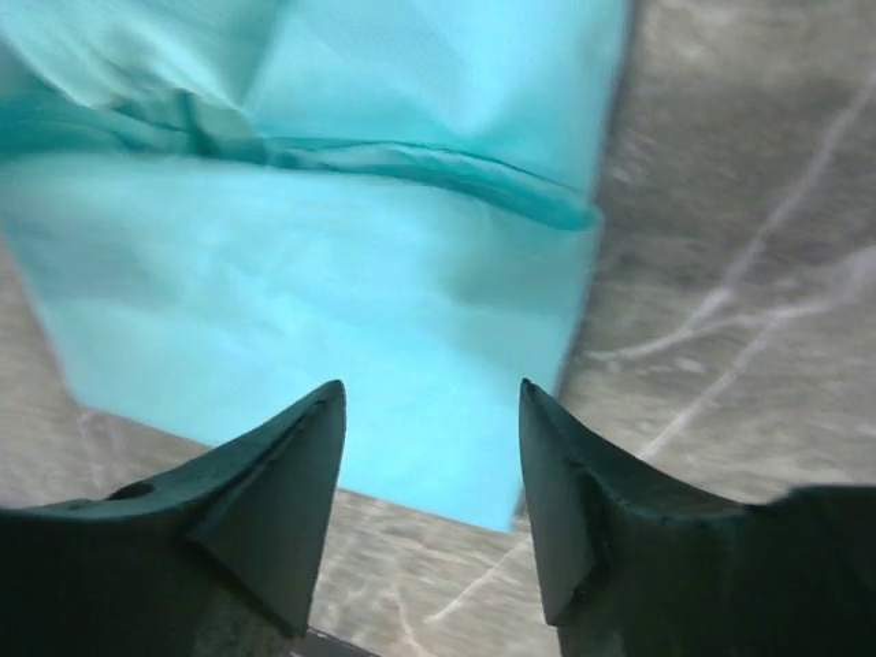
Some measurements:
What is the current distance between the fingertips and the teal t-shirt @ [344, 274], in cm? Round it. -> 6 cm.
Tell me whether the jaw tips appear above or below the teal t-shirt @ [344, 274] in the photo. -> Below.
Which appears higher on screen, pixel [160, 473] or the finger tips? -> The finger tips.
